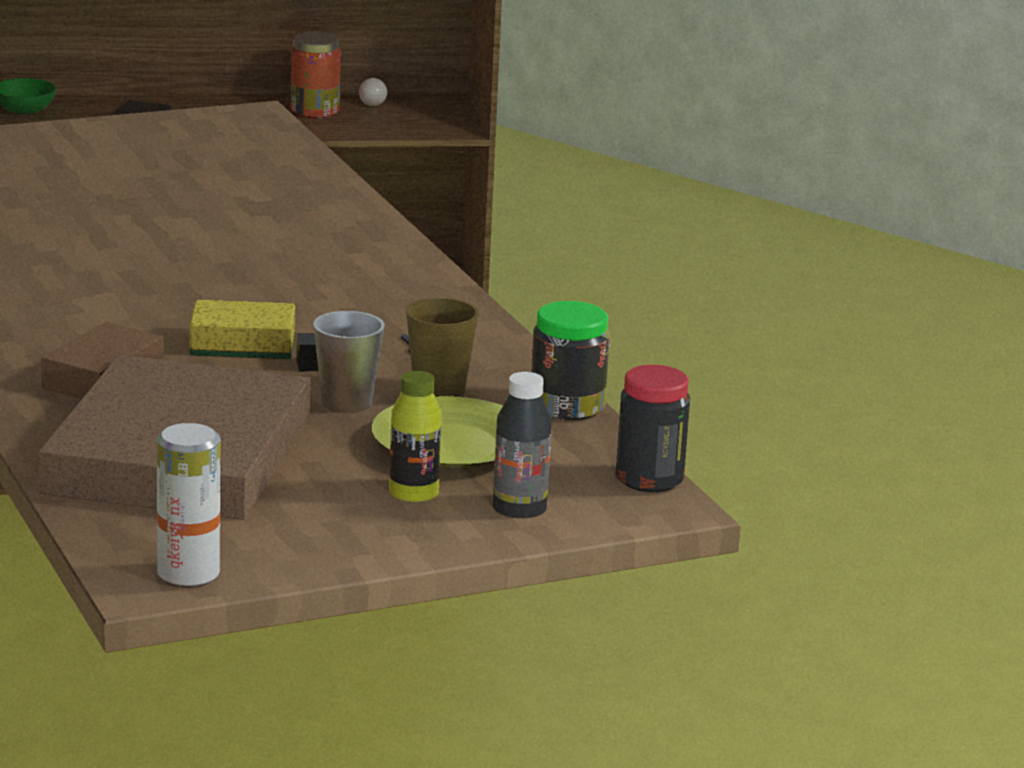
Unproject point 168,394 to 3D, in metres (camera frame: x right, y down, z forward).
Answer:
(-0.324, 0.010, 2.791)

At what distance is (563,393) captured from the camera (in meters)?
2.86

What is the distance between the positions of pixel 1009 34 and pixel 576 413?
2.83 m

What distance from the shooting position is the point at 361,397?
2.87 meters

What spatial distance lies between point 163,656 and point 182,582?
1.60m

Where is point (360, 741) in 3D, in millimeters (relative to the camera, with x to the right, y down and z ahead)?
(-200, 472, 3904)

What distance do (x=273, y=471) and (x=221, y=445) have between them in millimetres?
68

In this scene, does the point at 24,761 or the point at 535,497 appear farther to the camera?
the point at 24,761

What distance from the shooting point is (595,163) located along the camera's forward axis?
607.0 cm

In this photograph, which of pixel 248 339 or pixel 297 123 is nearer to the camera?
pixel 248 339

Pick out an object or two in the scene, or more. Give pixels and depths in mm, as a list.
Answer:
- bottle (522,450): 2651 mm

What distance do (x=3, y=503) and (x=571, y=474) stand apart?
192.6 cm

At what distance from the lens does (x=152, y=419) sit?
273.7 centimetres

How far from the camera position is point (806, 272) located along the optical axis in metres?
5.56

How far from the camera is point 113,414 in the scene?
2743 millimetres

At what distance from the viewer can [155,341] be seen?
2.93m

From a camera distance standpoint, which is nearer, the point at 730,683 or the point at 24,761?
the point at 24,761

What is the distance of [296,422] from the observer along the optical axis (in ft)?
9.21
